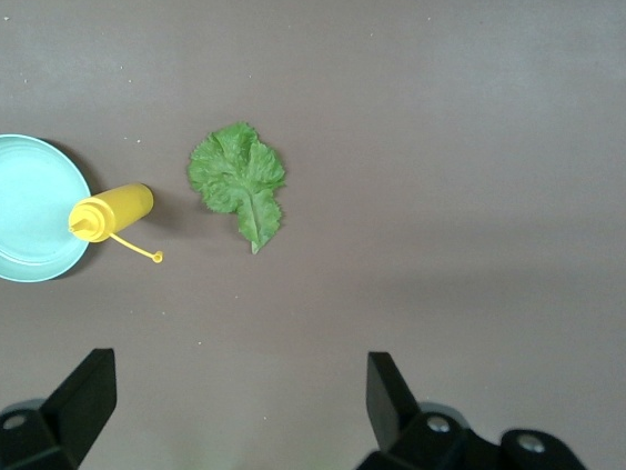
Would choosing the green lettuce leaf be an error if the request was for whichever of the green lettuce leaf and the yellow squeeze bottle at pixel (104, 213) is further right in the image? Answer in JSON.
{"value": "no"}
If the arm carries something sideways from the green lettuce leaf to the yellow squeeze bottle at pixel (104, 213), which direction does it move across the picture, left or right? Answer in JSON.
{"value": "left"}
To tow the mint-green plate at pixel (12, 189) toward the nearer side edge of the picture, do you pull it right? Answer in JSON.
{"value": "no"}
